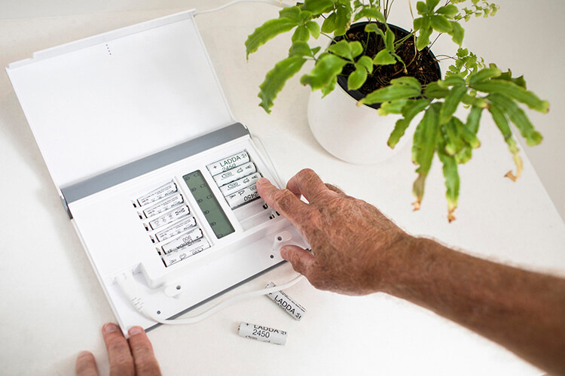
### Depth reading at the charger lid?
about 62.8 cm

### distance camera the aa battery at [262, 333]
about 60.1 cm

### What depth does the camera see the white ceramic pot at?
about 63.5 cm

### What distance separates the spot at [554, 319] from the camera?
about 45.4 cm

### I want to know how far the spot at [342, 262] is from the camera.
about 55.0 cm

